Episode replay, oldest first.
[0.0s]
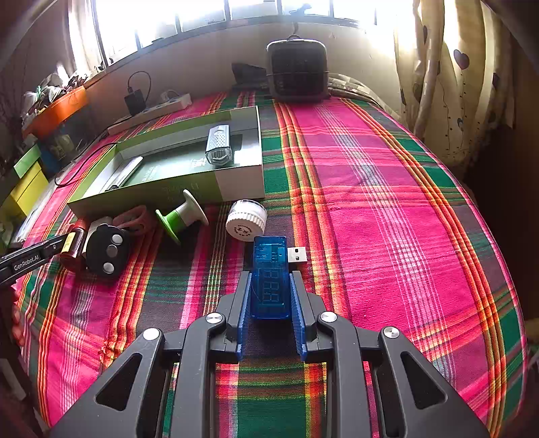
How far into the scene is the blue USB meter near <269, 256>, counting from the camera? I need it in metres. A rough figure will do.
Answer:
Estimated at 0.13 m.
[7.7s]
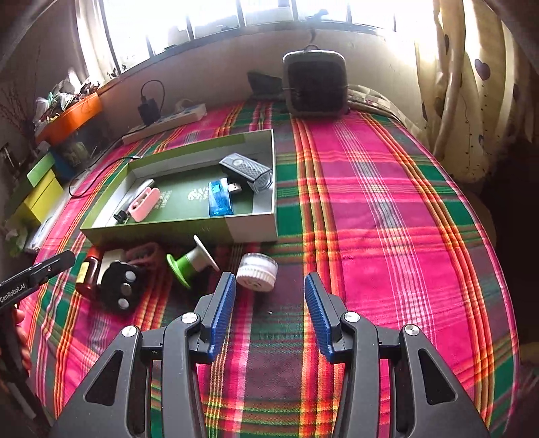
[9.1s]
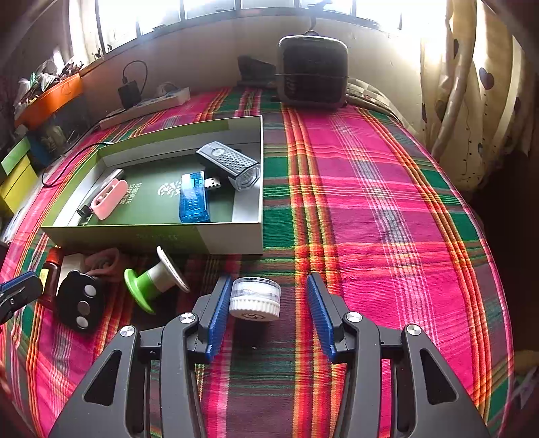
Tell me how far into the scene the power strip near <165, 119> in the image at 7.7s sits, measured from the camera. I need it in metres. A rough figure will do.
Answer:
Around 0.44 m.
